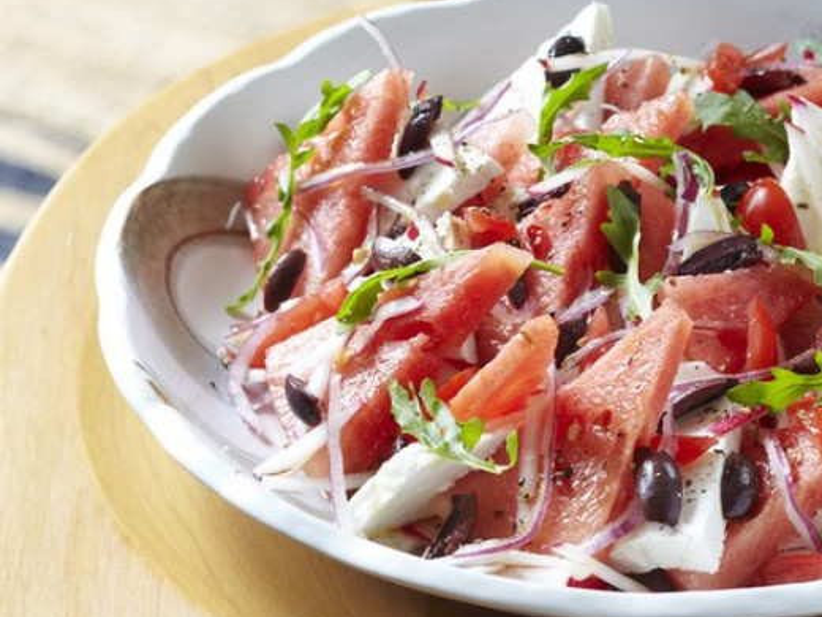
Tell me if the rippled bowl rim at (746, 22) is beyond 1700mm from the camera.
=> No.
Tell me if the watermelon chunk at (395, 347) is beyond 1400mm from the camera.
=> No.
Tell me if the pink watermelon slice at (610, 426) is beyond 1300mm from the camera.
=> No.
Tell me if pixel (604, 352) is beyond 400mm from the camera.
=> Yes.
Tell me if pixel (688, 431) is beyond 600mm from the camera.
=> Yes.
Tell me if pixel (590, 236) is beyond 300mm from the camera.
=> Yes.
